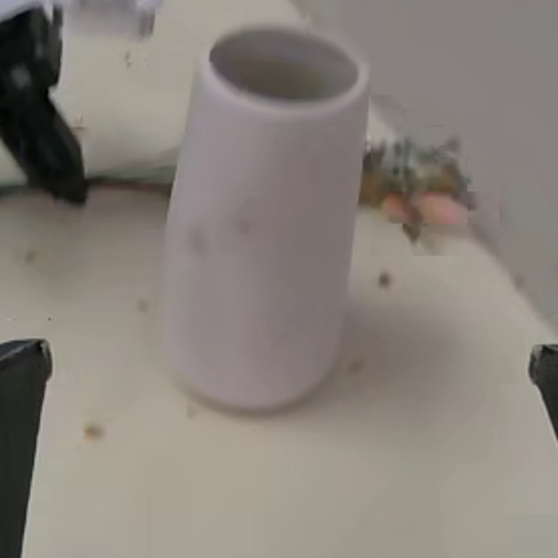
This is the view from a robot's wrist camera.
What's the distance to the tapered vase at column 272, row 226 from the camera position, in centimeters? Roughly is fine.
27 centimeters.
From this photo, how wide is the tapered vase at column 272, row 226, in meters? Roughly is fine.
0.07 meters.
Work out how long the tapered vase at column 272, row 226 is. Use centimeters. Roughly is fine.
15 centimeters.
